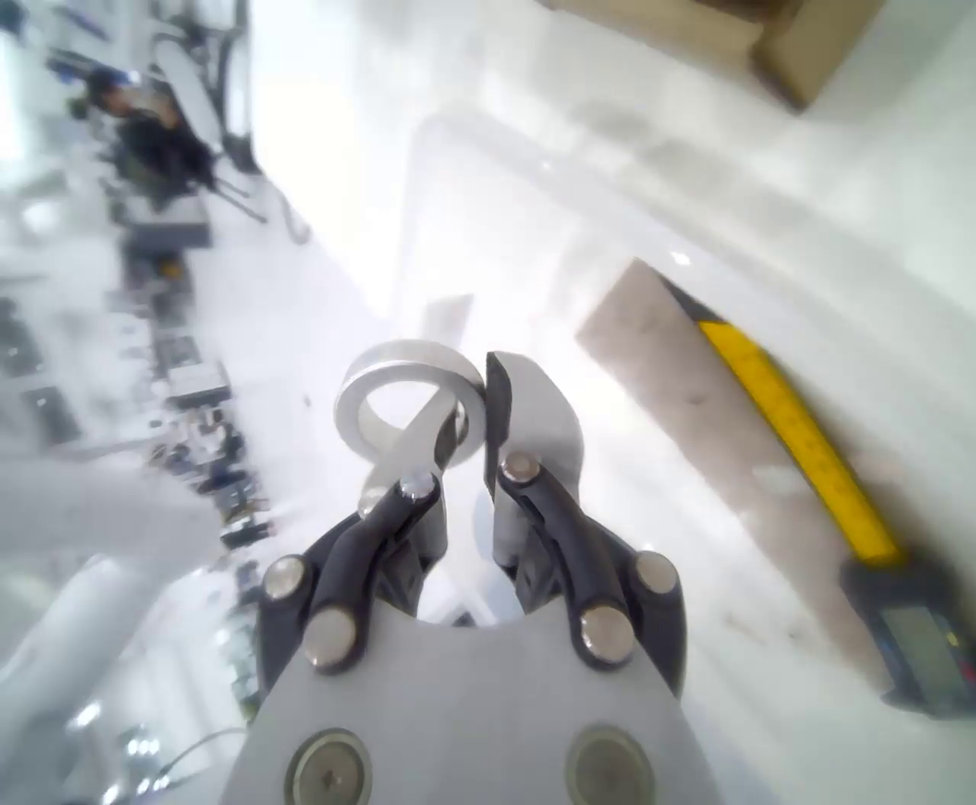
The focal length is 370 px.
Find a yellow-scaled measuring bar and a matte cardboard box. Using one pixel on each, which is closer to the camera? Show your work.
Yellow-scaled measuring bar: pixel (750, 364), depth ≈ 14.1 cm
Matte cardboard box: pixel (791, 46), depth ≈ 7.7 cm
Compare the depths: 7.7 < 14.1
Closer to the camera: matte cardboard box
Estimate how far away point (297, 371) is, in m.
2.763
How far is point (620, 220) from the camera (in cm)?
17.6
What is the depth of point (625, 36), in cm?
14.9
